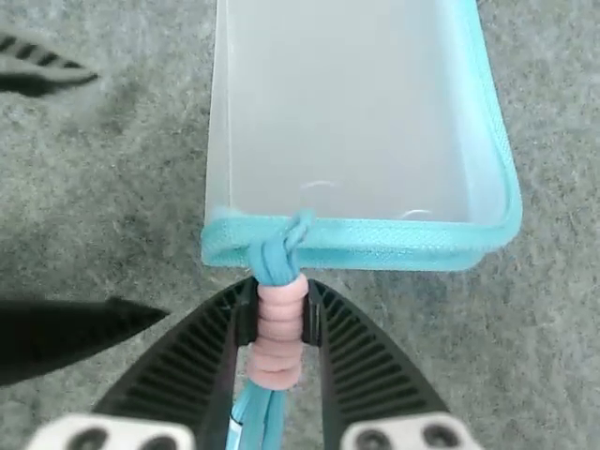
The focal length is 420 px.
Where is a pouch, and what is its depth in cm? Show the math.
Location: (347, 113)
Endpoints: (209, 135), (506, 135)
Size in the image = 506 - 209 = 297 px
Actual size ≈ 15.8 cm
Depth = focal length · actual size / size in the image = 420 · 15.8 / 297 = 22.3 cm
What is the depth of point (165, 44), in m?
0.223
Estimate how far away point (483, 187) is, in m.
0.225
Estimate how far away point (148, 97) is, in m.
0.222
